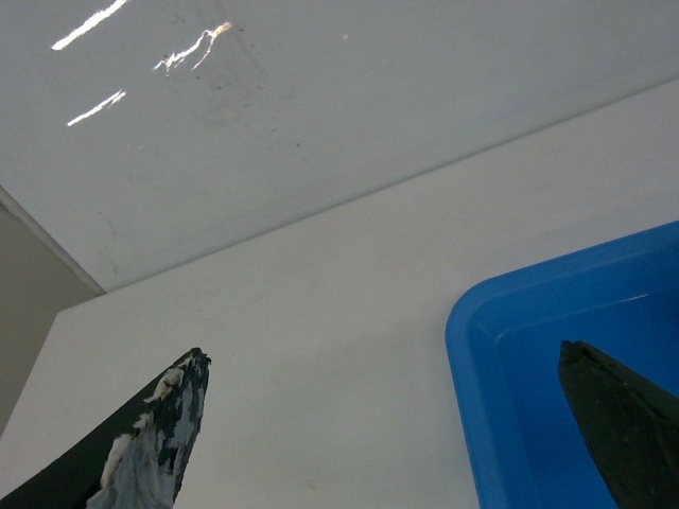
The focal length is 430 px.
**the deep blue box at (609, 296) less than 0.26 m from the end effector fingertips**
yes

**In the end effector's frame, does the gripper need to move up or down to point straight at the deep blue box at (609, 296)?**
down

